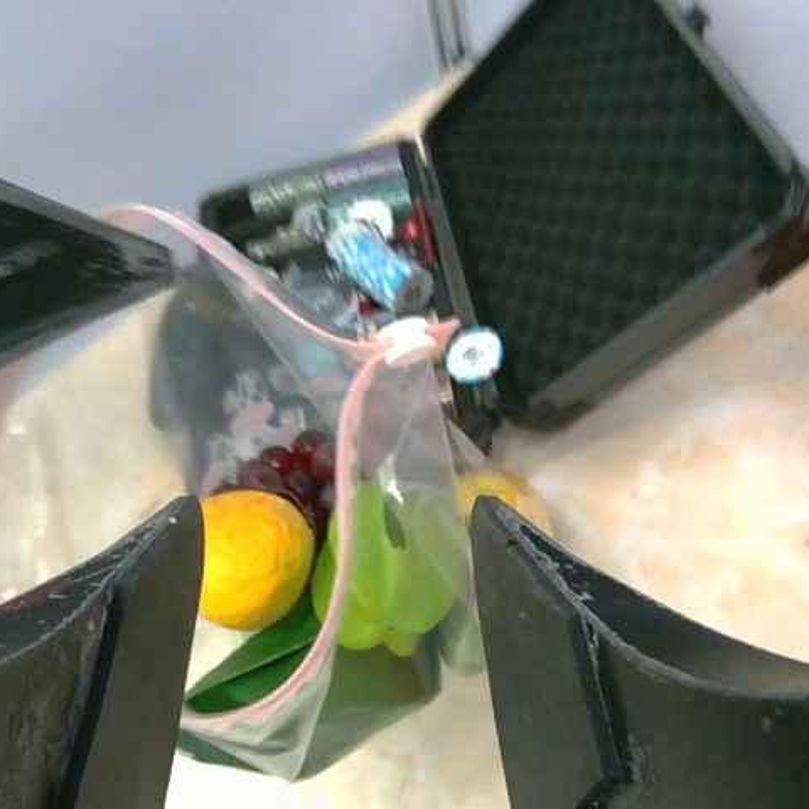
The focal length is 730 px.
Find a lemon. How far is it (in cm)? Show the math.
Position in the image: (255, 526)
Edges: (255, 630), (259, 493)
Apparent span = √((259 - 255)² + (630 - 493)²) = 137 px
Physical span ≈ 5.5 cm
Distance from the camera = focal length · physical span / apparent span = 730 · 5.5 / 137 = 29.3 cm
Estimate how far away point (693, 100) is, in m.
0.427
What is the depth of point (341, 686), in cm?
25.5
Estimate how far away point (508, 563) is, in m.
0.115
